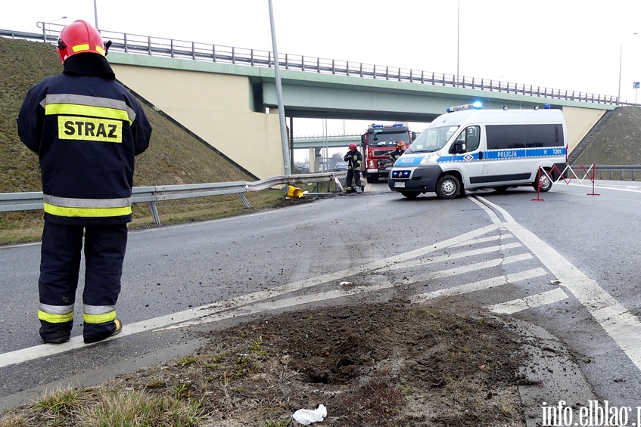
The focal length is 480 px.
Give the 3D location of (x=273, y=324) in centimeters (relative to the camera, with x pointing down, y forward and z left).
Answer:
(85, 365, 36)

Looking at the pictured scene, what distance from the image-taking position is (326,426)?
222cm

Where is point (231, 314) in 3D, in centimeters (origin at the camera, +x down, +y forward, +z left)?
(86, 406, 76)

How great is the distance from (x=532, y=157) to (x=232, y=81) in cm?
1861

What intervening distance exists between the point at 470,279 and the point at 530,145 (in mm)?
12654

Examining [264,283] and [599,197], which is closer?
[264,283]

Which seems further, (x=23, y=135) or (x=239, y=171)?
(x=239, y=171)

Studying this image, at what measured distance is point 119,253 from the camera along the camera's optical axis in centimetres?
367

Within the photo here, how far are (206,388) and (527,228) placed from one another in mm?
7260

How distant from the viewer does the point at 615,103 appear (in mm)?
59438

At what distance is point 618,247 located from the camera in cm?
652

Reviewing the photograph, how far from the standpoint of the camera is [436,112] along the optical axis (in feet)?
139

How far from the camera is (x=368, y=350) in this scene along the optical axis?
3.08m

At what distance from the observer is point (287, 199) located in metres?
17.4

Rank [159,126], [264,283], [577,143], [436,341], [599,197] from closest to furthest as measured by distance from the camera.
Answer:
[436,341] → [264,283] → [599,197] → [159,126] → [577,143]

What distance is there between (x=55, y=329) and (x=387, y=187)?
21970 mm

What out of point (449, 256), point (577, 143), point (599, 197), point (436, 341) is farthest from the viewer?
point (577, 143)

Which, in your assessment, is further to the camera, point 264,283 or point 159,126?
point 159,126

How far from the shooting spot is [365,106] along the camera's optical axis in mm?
37258

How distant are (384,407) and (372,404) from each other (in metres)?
0.06

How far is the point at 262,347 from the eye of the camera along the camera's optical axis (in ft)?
10.4

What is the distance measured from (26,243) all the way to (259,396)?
26.7 ft

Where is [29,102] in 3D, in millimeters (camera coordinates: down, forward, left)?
(-792, 3424, 2073)
